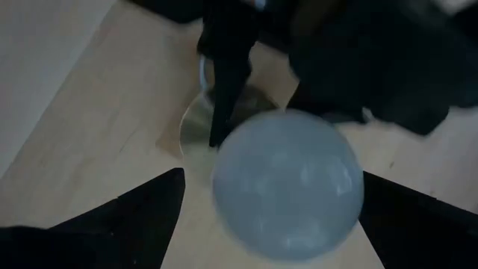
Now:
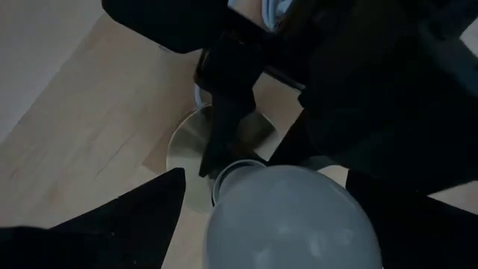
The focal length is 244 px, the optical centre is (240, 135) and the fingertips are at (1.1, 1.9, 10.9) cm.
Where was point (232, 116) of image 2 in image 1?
[233, 81]
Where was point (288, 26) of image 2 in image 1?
out of view
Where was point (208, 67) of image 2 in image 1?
[210, 36]
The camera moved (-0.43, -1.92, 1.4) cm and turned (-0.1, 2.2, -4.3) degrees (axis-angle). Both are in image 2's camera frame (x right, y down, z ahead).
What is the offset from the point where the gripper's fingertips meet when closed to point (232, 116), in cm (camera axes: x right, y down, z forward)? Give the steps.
Same point in image 1: (233, 81)
Lens distortion: small
Without the rotation = (233, 81) rotated by (0.1, -2.2, 4.3) degrees = (228, 80)
Disparity in y = 80 - 116 = -36 px
Pixels from centre = 80 - 135 = -55 px
Depth = (focal length · move down - pixels from centre · move ahead) / disparity = (244 · (-1.92) - (-55) · 1.4) / (-36) = (-468.48 - (-77)) / (-36) = -391.48 / (-36) = 10.9 cm
Right of the camera = (x - centre x) · depth / focal length = (232 - 240) · 10.9 / 244 = -0.4 cm
Down from the camera = (y - centre y) · depth / focal length = (116 - 135) · 10.9 / 244 = -0.8 cm
Offset = (right, down, depth) - fingertips = (-0.4, -0.8, 10.9) - (1.1, 1.9, 10.9) = (-1.5, -2.7, 0.0) cm
Between the fingers? no
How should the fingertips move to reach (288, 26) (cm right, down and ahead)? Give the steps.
Same point in image 1: out of view, so can't triangulate
Estimated depth ≈ 10.4 cm
Right of the camera = (x - centre x) · depth / focal length = (288 - 240) · 10.4 / 244 = 2.0 cm
Down from the camera = (y - centre y) · depth / focal length = (26 - 135) · 10.4 / 244 = -4.6 cm
Offset = (right, down, depth) - fingertips = (2.0, -4.6, 10.4) - (1.1, 1.9, 10.9) = (0.9, -6.5, -0.5) cm
Between the fingers? no
